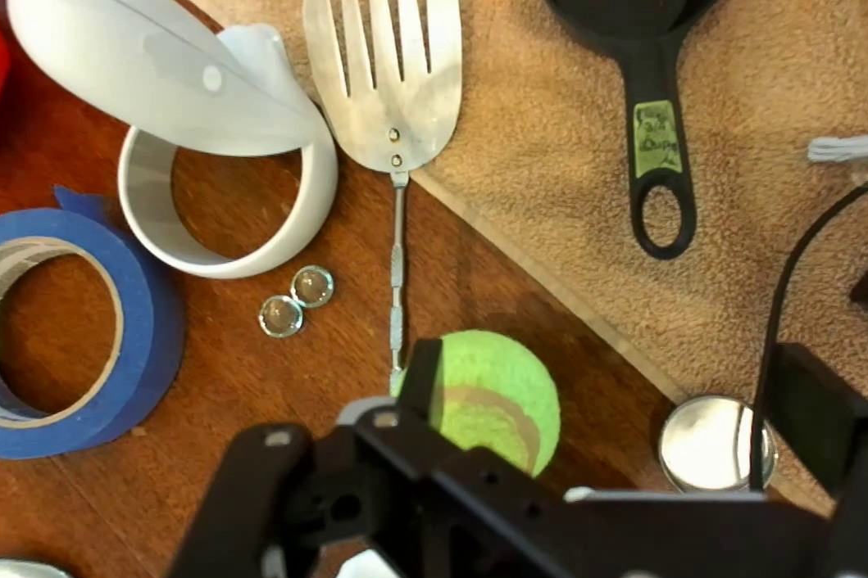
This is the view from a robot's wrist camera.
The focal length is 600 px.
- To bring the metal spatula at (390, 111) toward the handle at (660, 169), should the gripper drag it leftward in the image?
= no
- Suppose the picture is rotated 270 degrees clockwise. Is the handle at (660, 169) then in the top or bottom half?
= top
